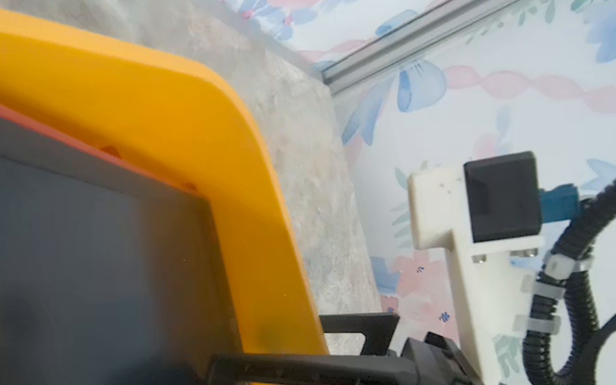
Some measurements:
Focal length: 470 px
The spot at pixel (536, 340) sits 205 millimeters from the camera.
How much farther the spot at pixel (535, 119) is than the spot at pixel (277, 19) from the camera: 87 millimeters.
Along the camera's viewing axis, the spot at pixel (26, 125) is 103 millimeters out.
